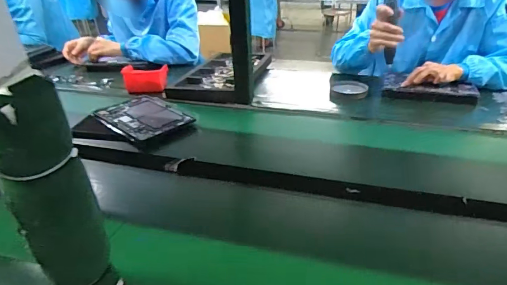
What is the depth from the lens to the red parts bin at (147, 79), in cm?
107.6
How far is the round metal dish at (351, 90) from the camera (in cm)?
107.3
